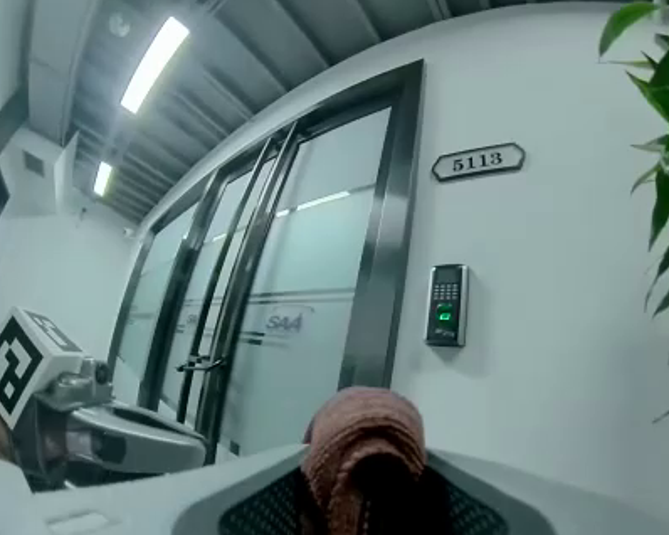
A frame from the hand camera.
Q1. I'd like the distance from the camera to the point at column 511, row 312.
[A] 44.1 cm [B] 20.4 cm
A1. A

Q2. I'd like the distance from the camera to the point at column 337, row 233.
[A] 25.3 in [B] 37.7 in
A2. B

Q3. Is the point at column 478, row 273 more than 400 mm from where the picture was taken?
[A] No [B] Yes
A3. B

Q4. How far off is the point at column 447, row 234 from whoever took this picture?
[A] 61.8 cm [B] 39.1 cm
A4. A

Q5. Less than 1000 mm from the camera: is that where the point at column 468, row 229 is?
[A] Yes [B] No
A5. A

